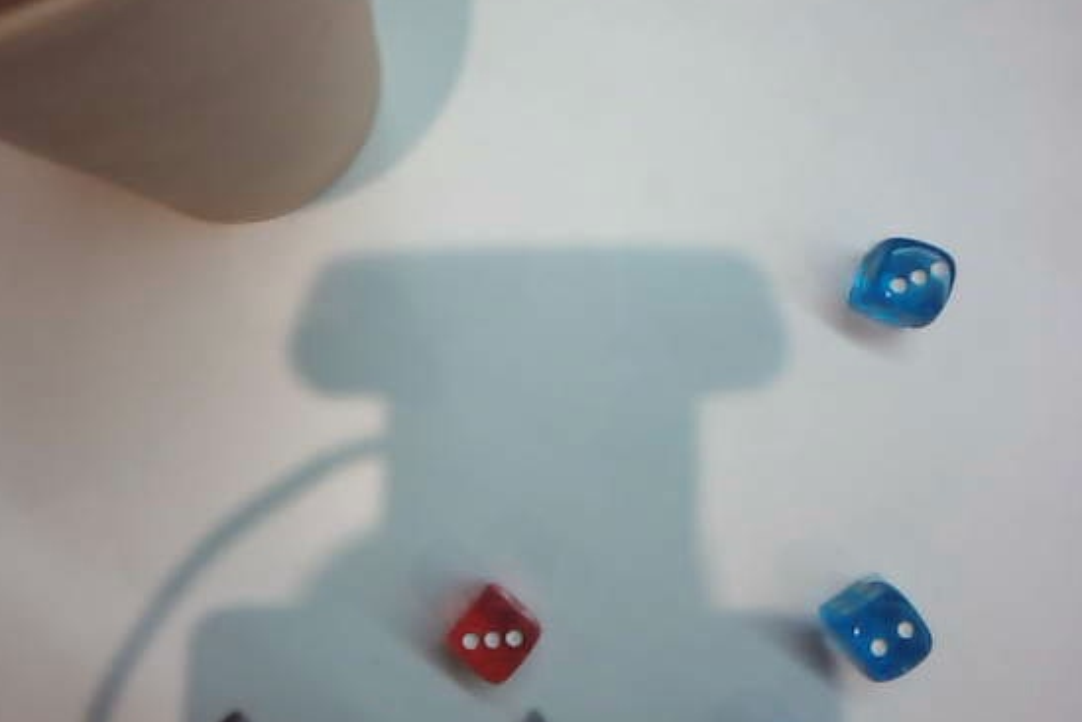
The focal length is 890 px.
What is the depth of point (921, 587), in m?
0.154
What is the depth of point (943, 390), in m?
0.157
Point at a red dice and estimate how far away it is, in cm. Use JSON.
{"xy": [494, 636], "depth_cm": 14.7}
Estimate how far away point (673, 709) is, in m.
0.154
